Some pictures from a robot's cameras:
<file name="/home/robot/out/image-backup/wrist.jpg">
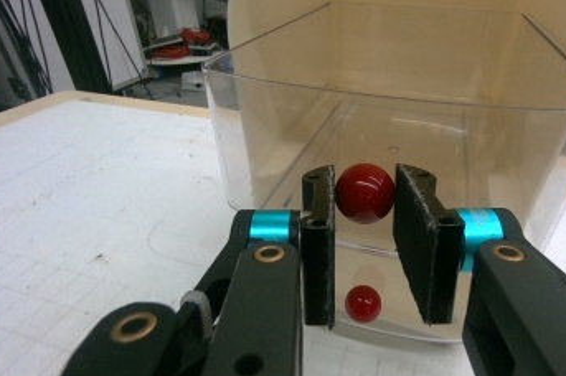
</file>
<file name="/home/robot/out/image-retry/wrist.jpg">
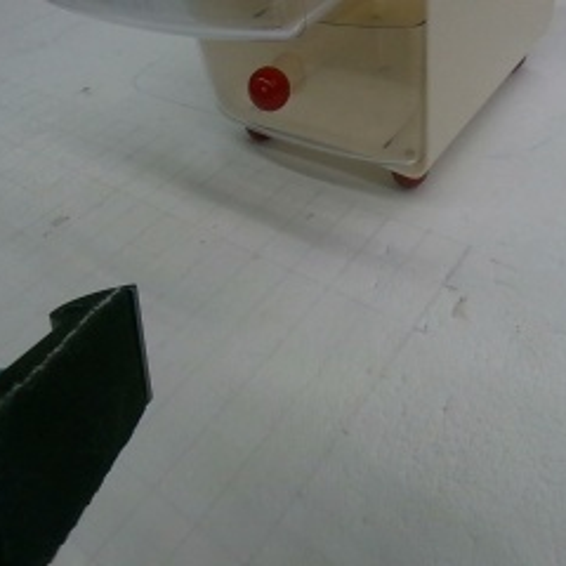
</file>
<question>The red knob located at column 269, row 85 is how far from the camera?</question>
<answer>20.5 cm</answer>
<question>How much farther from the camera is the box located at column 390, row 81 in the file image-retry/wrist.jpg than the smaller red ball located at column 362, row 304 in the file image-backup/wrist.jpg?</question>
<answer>3.0 cm</answer>
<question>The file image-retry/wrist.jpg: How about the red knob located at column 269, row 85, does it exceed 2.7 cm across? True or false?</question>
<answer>false</answer>
